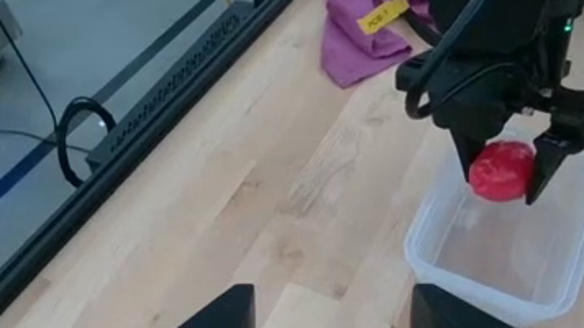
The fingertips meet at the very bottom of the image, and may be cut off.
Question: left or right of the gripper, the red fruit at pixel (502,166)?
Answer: right

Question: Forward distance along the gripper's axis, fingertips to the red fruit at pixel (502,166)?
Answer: 28.2 centimeters

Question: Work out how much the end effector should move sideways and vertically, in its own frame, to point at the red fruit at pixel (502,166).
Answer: right 14.5 centimeters / down 4.1 centimeters

